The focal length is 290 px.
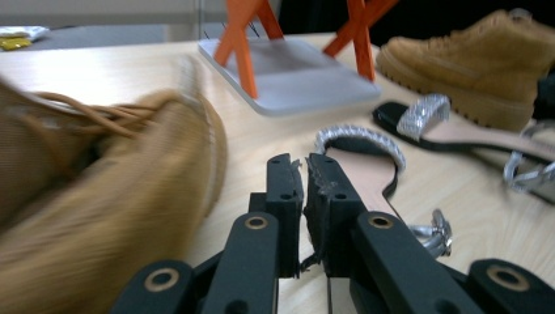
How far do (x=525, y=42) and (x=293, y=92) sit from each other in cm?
31.9

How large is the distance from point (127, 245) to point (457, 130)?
0.419 m

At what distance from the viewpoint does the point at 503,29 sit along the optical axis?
1.288 ft

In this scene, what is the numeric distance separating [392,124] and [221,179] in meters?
0.249

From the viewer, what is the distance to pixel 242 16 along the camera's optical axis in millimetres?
356

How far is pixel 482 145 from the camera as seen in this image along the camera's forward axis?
35.5cm

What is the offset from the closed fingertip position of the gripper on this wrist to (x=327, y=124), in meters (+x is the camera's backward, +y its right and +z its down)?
(-0.273, 0.060, -0.052)

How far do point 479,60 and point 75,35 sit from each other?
2473 millimetres

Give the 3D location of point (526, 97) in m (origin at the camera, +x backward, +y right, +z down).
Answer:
(-0.408, 0.362, -0.087)

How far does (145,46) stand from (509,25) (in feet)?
1.832

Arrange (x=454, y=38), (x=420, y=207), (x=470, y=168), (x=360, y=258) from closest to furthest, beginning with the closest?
1. (x=360, y=258)
2. (x=420, y=207)
3. (x=470, y=168)
4. (x=454, y=38)

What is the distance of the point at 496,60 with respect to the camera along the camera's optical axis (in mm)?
409

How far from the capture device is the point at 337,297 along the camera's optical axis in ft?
0.654

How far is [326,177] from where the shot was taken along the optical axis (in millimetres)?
90

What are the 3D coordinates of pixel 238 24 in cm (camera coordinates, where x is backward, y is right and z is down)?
(-36.7, -4.9, -17.3)

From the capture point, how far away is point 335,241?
7.6 centimetres

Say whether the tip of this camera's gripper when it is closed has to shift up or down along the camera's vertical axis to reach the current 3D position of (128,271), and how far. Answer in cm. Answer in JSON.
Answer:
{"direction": "down", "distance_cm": 3.8}

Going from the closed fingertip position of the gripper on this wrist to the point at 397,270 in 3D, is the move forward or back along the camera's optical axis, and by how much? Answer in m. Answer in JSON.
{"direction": "back", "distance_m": 0.061}

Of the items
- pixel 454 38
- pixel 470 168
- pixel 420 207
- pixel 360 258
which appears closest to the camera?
pixel 360 258

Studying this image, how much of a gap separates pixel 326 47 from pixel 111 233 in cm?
53.8

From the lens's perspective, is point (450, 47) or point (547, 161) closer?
point (547, 161)

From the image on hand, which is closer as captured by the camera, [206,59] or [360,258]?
[360,258]

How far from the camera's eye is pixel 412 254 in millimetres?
57

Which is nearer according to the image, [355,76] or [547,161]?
[547,161]

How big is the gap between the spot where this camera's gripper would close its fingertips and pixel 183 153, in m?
0.077

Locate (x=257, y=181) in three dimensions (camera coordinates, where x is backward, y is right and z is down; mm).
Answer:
(-281, -20, 24)

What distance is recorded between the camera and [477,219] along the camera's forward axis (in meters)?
0.292
